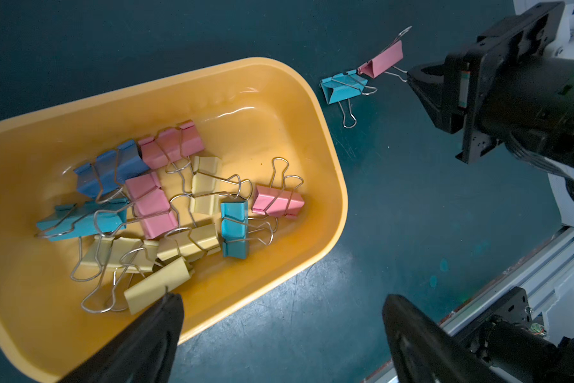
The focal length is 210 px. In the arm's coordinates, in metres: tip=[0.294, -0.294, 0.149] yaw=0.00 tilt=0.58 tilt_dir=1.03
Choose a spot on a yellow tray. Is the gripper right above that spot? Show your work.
Yellow tray: at (249, 101)
Going straight down, the gripper lands at: (245, 245)
Error right in the image ~ 0.006 m
Error up in the image ~ 0.132 m
Image right, in the arm's axes = (cos(yaw), sin(yaw)) = (cos(0.00), sin(0.00)) = (1.000, 0.000)
Image up, in the arm's axes = (-sin(yaw), cos(yaw)) = (0.000, 1.000)
Move = error right * image right + error up * image up = 0.006 * (1.000, 0.000) + 0.132 * (0.000, 1.000) = (0.006, 0.132) m
Target = tip + move = (0.294, -0.294) + (0.006, 0.132) = (0.300, -0.162) m
Length of the move = sqrt(0.006**2 + 0.132**2) = 0.132 m
Lined up (within 0.02 m)? 0.132 >= 0.02, so no
